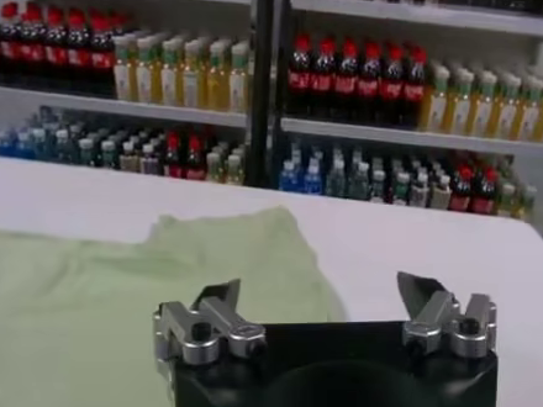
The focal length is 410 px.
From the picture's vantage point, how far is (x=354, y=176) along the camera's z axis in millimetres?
1310

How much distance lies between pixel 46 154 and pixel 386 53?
1.170 m

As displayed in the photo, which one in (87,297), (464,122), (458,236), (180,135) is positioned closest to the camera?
(87,297)

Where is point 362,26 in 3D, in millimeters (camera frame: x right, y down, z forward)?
(318, -617, 1391)

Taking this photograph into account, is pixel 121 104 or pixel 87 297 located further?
pixel 121 104

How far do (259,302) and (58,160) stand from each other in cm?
130.0

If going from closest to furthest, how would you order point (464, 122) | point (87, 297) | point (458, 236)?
point (87, 297) < point (458, 236) < point (464, 122)

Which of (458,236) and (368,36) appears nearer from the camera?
(458,236)

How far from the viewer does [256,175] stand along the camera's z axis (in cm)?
130.9

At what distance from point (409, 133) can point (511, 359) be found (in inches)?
38.79

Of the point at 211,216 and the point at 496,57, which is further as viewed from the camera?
the point at 496,57

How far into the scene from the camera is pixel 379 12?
45.45 inches

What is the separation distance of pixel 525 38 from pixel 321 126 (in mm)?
860

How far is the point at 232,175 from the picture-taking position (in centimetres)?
138.9

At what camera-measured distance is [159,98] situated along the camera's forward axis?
1.336m

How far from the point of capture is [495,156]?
4.750 feet

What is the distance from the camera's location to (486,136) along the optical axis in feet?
4.003

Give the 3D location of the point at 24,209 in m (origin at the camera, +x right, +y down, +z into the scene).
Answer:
(-0.295, 0.006, 0.521)

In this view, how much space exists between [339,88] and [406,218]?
802mm

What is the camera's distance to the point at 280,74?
1198mm

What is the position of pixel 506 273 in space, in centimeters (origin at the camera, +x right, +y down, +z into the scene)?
(26.0, 7.7, 42.8)

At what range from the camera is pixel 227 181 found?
1.395 m

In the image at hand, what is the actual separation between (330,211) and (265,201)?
89mm
